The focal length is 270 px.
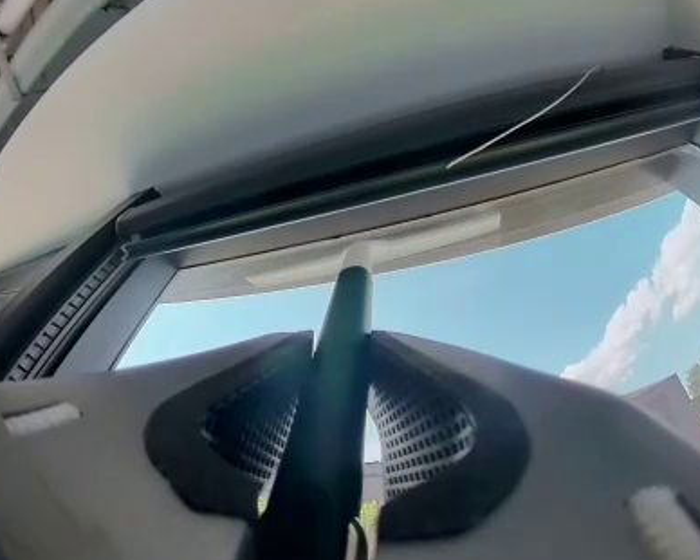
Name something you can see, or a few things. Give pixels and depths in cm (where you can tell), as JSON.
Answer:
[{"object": "handle", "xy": [329, 380], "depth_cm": 10.9}, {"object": "pale blade", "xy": [377, 250]}]

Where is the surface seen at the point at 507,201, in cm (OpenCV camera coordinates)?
(17.8, -7.9, 27.3)

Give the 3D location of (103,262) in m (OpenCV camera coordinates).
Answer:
(-0.313, -0.002, 0.282)

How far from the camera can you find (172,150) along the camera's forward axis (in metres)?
0.33

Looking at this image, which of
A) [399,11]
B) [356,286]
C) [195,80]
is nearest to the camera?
[356,286]

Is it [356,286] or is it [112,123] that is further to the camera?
[112,123]

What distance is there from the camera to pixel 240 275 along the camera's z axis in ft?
1.19

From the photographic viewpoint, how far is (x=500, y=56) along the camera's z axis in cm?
22.5

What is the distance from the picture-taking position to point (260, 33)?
217mm

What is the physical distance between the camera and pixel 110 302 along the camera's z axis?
273 mm

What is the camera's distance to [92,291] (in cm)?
25.9

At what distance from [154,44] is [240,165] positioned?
20.6cm

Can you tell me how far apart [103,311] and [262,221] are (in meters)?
0.23

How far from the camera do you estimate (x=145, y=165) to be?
34.6 centimetres

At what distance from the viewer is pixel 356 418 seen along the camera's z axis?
101 millimetres

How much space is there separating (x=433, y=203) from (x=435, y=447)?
0.729 ft

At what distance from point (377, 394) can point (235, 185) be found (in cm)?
24.1

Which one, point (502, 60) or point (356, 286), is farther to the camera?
point (502, 60)
